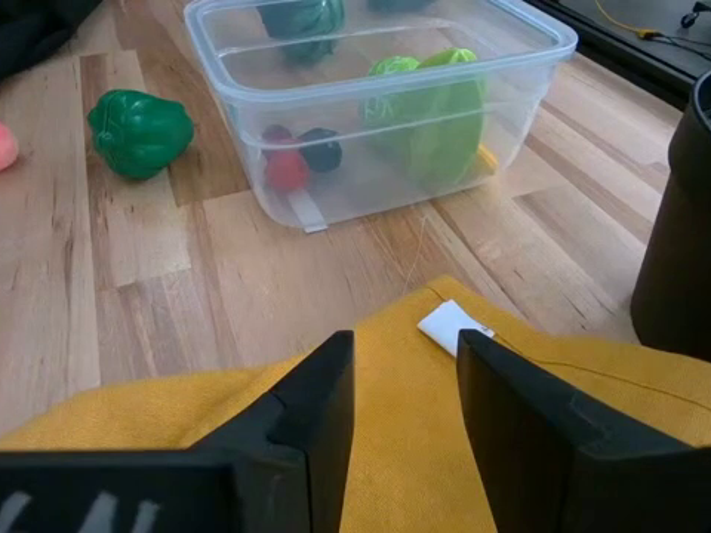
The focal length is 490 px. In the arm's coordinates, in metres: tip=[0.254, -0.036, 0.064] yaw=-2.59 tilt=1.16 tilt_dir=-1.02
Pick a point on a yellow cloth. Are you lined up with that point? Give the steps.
Yellow cloth: at (414, 486)
Spot straight below the gripper: (392, 485)
Error right in the picture ≈ 0.007 m
Error up in the picture ≈ 0.000 m
Picture right, in the arm's axes = (cos(yaw), sin(yaw)) = (cos(-2.59), sin(-2.59)) = (-0.852, -0.524)
Picture up, in the arm's axes = (-sin(yaw), cos(yaw)) = (0.524, -0.852)
Move = error right × picture right + error up × picture up = 0.007 × (-0.852, -0.524) + 0.000 × (0.524, -0.852) = (-0.006, -0.004) m
Goal = tip + move = (0.254, -0.036) + (-0.006, -0.004) = (0.248, -0.040) m
Distance to move = √((-0.006)² + (-0.004)²) = 0.007 m
Lined up (within 0.02 m)? 0.007 < 0.02, so yes
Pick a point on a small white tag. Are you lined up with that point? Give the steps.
Small white tag: at (448, 320)
Spot straight below the gripper: (392, 485)
Error right in the picture ≈ 0.023 m
Error up in the picture ≈ 0.060 m
Picture right, in the arm's axes = (cos(yaw), sin(yaw)) = (cos(-2.59), sin(-2.59)) = (-0.852, -0.524)
Picture up, in the arm's axes = (-sin(yaw), cos(yaw)) = (0.524, -0.852)
Move = error right × picture right + error up × picture up = 0.023 × (-0.852, -0.524) + 0.060 × (0.524, -0.852) = (0.012, -0.063) m
Goal = tip + move = (0.254, -0.036) + (0.012, -0.063) = (0.266, -0.099) m
Distance to move = √(0.012² + (-0.063)²) = 0.064 m
Lined up (within 0.02 m)? 0.064 ≥ 0.02, so no
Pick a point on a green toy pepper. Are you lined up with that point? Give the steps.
Green toy pepper: at (141, 125)
Spot straight below the gripper: (392, 485)
Error right in the picture ≈ -0.128 m
Error up in the picture ≈ 0.170 m
Picture right, in the arm's axes = (cos(yaw), sin(yaw)) = (cos(-2.59), sin(-2.59)) = (-0.852, -0.524)
Picture up, in the arm's axes = (-sin(yaw), cos(yaw)) = (0.524, -0.852)
Move = error right × picture right + error up × picture up = -0.128 × (-0.852, -0.524) + 0.170 × (0.524, -0.852) = (0.198, -0.078) m
Goal = tip + move = (0.254, -0.036) + (0.198, -0.078) = (0.452, -0.114) m
Distance to move = √(0.198² + (-0.078)²) = 0.213 m
Lined up (within 0.02 m)? 0.213 ≥ 0.02, so no
